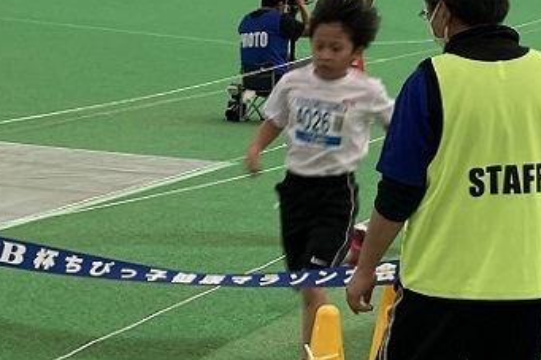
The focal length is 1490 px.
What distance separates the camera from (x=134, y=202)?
10.3 metres

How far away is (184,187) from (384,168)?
275 inches

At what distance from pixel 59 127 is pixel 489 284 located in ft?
32.2

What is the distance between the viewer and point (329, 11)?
6.02 meters

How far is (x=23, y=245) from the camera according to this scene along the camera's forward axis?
18.9 feet

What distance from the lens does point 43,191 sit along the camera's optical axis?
1051 centimetres

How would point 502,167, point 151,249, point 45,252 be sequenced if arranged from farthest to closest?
point 151,249 > point 45,252 > point 502,167

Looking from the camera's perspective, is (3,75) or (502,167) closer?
(502,167)

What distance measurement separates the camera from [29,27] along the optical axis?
2243cm

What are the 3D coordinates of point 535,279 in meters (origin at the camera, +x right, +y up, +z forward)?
(0.73, -0.27, 4.07)

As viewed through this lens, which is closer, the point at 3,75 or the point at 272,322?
the point at 272,322

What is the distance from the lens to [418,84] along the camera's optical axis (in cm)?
398

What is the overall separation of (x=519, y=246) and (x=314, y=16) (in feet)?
7.59

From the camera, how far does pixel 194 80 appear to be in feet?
56.9

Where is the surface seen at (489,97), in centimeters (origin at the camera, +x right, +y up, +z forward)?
(58, 22, 395)

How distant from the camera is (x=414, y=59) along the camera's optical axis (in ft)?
64.7

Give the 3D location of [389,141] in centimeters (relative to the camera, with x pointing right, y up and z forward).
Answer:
(32, 10, 400)

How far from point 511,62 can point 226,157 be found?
8393 millimetres

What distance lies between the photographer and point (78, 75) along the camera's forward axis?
17.4 metres

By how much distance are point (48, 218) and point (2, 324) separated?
2.47m

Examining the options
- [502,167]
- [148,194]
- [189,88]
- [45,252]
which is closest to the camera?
[502,167]

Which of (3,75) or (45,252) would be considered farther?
(3,75)

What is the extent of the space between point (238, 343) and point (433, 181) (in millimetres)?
3176
